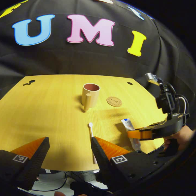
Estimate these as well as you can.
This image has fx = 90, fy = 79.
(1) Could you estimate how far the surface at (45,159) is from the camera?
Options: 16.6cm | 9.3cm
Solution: 16.6cm
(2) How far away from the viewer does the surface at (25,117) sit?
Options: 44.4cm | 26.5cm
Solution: 26.5cm
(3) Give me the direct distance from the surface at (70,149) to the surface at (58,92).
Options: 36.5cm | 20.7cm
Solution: 36.5cm
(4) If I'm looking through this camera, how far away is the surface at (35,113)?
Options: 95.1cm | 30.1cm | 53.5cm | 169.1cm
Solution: 30.1cm
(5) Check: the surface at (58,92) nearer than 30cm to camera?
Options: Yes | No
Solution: No
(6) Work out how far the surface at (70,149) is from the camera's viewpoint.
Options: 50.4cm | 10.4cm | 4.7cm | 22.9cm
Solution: 22.9cm
